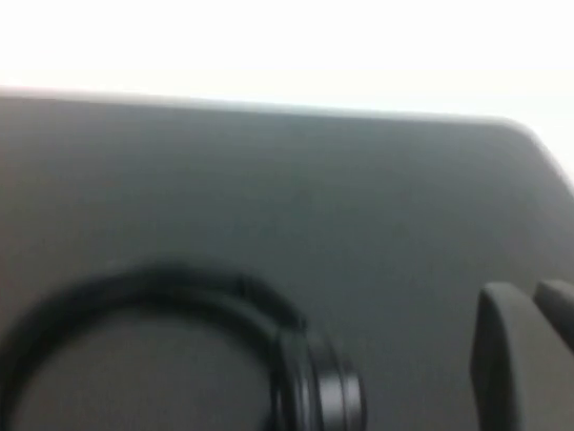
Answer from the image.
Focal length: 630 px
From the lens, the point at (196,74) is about 67 centimetres away.
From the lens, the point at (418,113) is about 71 centimetres away.
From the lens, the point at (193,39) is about 64 centimetres away.
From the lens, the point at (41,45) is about 64 centimetres away.
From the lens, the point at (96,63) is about 65 centimetres away.
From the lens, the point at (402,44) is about 66 centimetres away.
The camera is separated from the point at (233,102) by 68 centimetres.
